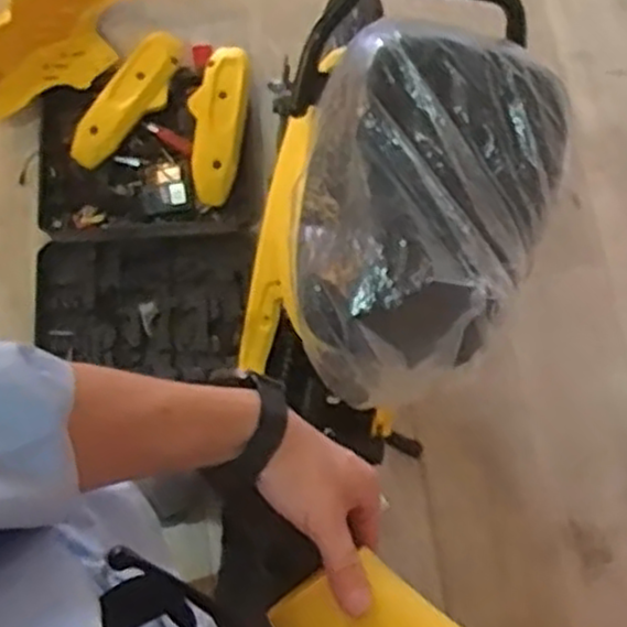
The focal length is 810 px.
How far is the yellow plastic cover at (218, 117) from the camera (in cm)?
153.8
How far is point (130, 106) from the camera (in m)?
1.53
